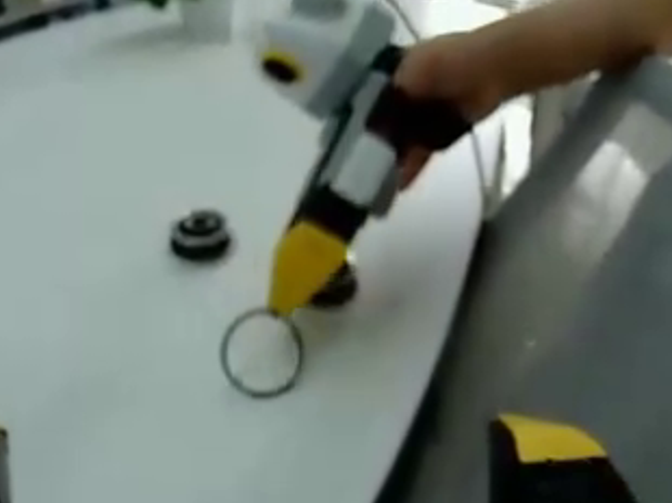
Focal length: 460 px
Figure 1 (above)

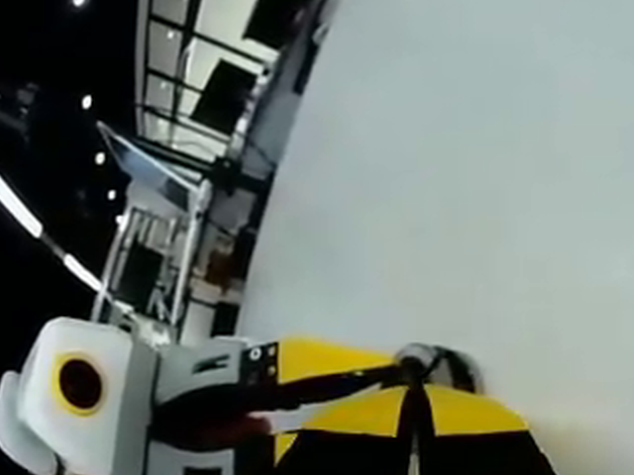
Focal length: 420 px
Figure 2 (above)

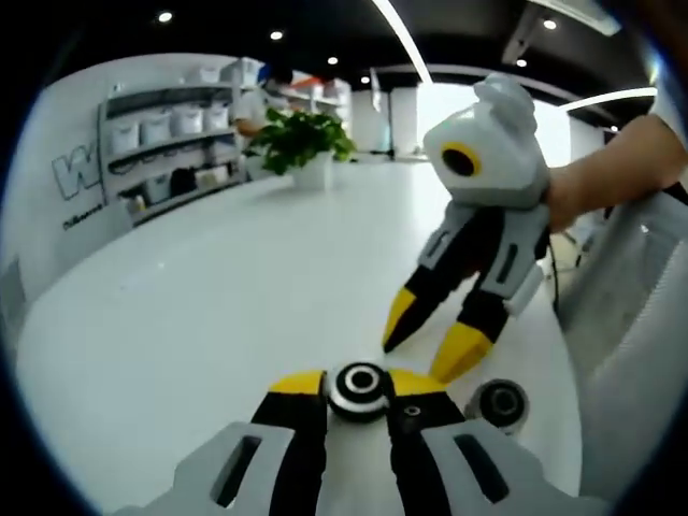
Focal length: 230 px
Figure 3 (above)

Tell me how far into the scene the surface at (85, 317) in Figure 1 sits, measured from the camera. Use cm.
24.8 cm.
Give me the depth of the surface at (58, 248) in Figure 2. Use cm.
426.0 cm.
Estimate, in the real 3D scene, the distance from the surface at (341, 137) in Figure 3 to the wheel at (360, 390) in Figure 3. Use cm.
72.6 cm.
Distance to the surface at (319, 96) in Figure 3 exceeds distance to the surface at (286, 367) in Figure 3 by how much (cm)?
273.4 cm.
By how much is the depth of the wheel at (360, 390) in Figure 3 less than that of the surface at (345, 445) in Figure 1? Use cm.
9.6 cm.
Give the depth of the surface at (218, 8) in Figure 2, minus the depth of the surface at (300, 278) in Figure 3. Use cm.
316.9 cm.
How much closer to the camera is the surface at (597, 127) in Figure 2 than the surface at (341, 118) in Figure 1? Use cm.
15.5 cm.
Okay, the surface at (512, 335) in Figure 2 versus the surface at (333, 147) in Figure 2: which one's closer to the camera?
The surface at (512, 335) in Figure 2.
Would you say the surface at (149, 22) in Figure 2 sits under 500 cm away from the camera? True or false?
True.
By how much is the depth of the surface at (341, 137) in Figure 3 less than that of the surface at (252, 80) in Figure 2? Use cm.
215.2 cm.
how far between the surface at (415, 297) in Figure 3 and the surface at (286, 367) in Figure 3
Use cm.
10.6 cm.
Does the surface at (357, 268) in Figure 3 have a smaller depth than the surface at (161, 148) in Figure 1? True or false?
True.
